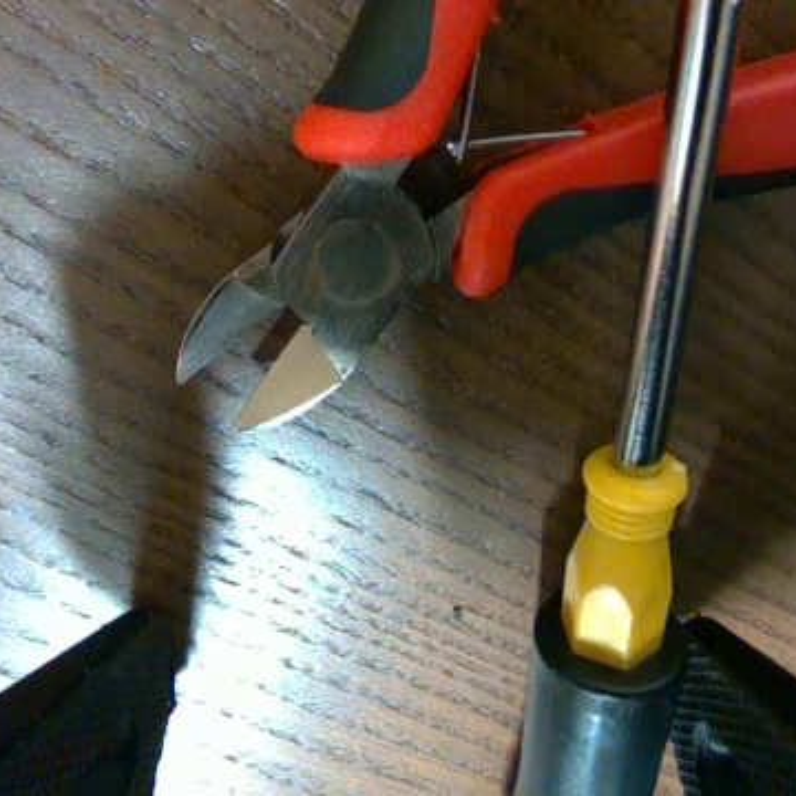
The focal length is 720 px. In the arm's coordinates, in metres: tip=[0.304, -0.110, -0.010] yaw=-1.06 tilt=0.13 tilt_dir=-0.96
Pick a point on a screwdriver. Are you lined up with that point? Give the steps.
Screwdriver: pixel (611, 651)
Going straight down, the gripper lands at: (413, 629)
Gap right in the image ≈ 0.021 m
Gap up in the image ≈ 0.010 m, after correcting for the viewing angle (in raw pixels, the point is below the landing spot)
Image right, in the arm's axes = (cos(yaw), sin(yaw)) = (cos(-1.06), sin(-1.06)) = (0.489, -0.872)
Image up, in the arm's axes = (-sin(yaw), cos(yaw)) = (0.872, 0.489)
Move = gap right × image right + gap up × image up = 0.021 × (0.489, -0.872) + 0.010 × (0.872, 0.489) = (0.019, -0.013) m
Goal = tip + move = (0.304, -0.110) + (0.019, -0.013) = (0.323, -0.123) m
Length of the move = √(0.019² + (-0.013)²) = 0.023 m
Lined up (within 0.02 m)? 0.023 ≥ 0.02, so no
